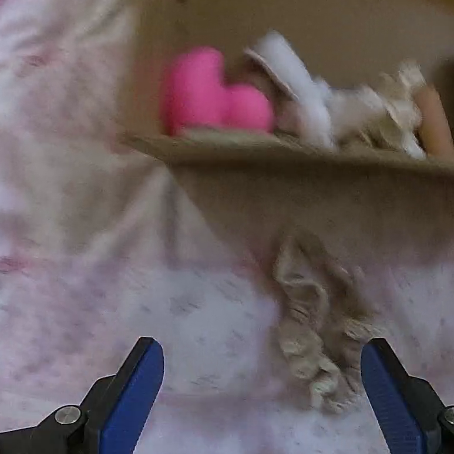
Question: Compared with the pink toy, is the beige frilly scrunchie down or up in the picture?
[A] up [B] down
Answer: [B]

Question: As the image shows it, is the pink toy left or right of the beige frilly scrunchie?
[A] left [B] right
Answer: [A]

